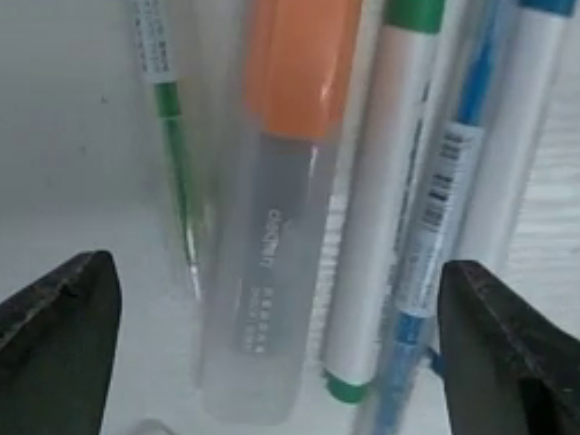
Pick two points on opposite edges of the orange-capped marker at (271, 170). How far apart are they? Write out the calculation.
Actual size ≈ 2.3 cm
Edge pixels: (237, 165), (332, 180)
Apparent size = √((332 - 237)² + (180 - 165)²) = 96 px
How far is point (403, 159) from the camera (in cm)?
21.5
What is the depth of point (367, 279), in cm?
22.2
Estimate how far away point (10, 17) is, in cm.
20.4
